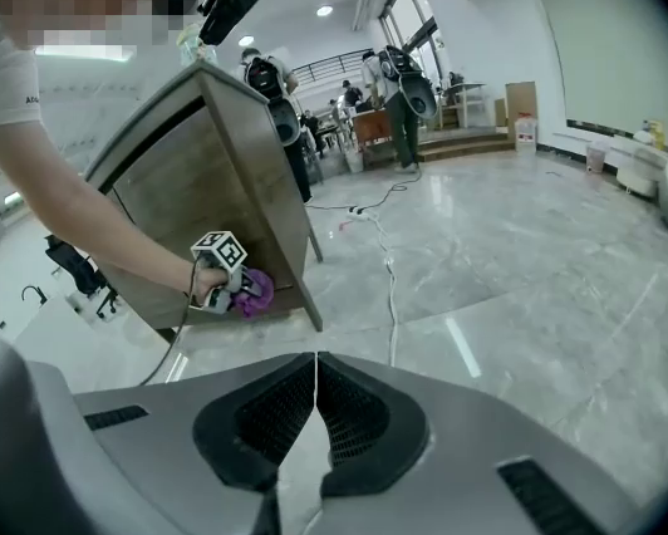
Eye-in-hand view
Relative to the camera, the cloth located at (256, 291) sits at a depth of 42.6 cm.
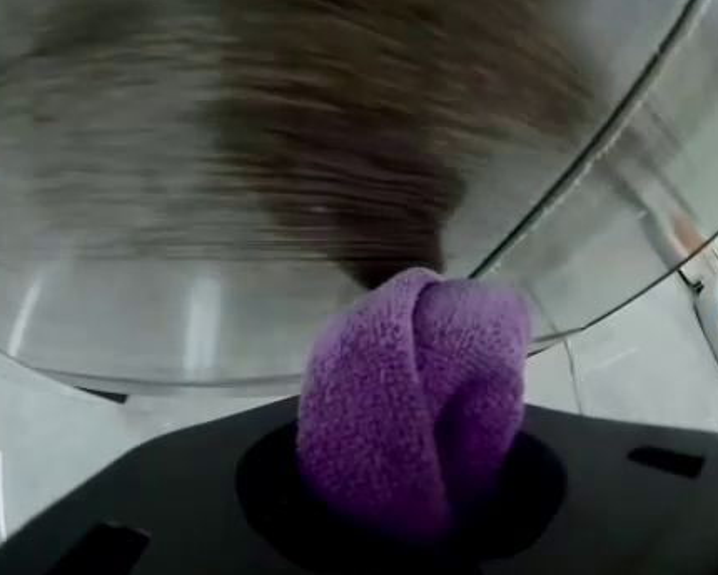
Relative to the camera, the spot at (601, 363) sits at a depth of 57.8 cm.
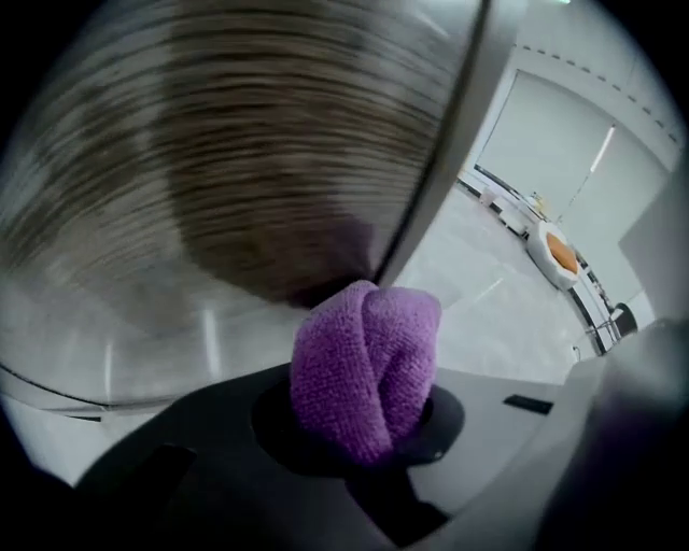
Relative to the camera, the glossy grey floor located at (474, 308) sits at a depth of 57.4 cm.
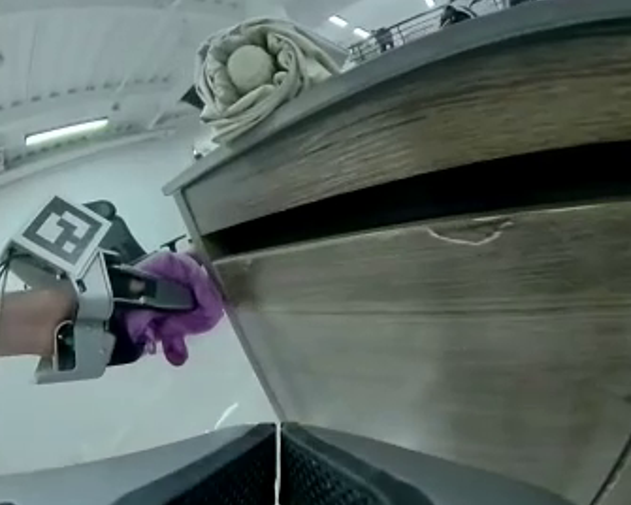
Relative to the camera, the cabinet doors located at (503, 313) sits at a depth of 15.7 cm.
